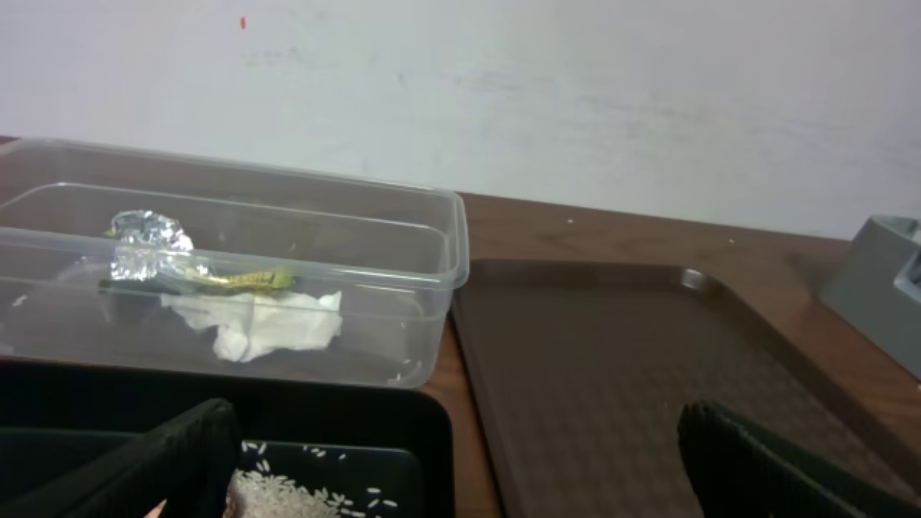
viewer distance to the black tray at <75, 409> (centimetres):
25.1
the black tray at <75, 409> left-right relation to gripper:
left
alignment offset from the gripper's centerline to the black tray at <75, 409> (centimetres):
21.0 to the left / 11.1 down
